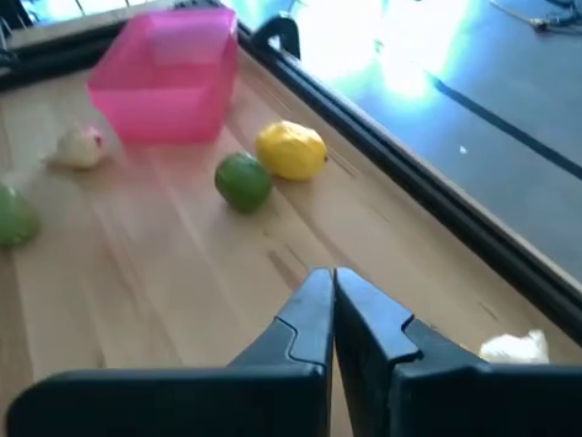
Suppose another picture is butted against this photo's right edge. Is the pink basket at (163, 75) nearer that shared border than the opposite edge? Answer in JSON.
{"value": "no"}
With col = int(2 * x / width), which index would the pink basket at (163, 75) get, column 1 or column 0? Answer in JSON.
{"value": "column 0"}
